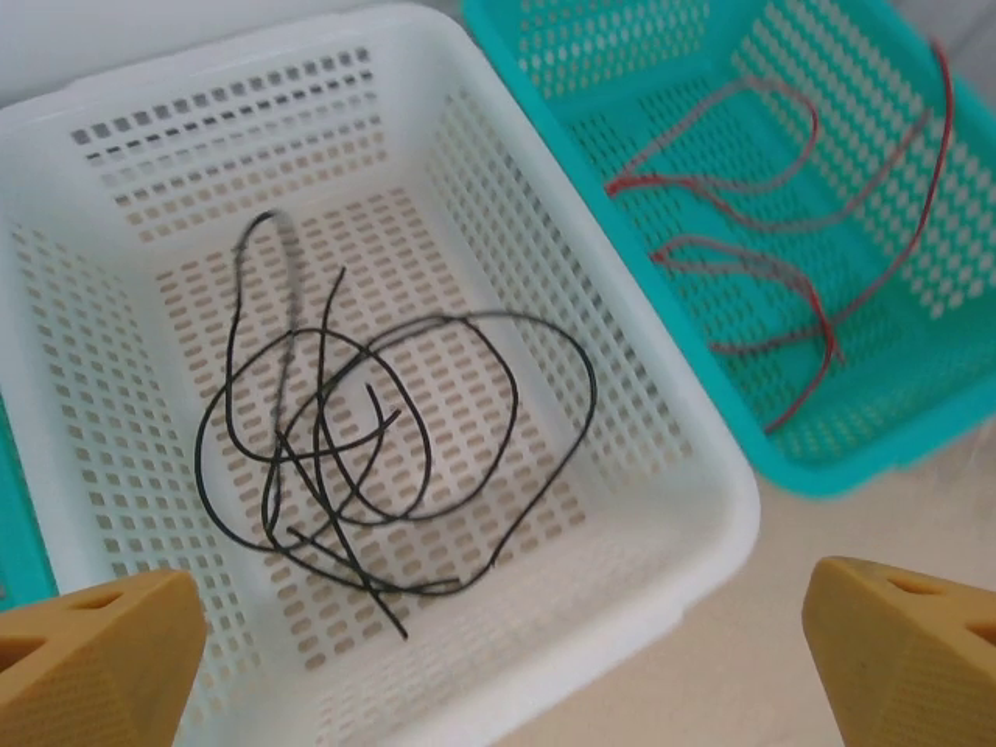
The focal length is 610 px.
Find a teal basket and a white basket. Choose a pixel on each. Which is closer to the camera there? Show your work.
Teal basket: pixel (603, 73), depth ≈ 45.4 cm
White basket: pixel (368, 123), depth ≈ 38.0 cm
Depths: 38.0 < 45.4
Closer to the camera: white basket
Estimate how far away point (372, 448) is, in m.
0.35
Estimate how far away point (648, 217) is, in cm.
43.1
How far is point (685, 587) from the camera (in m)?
0.24
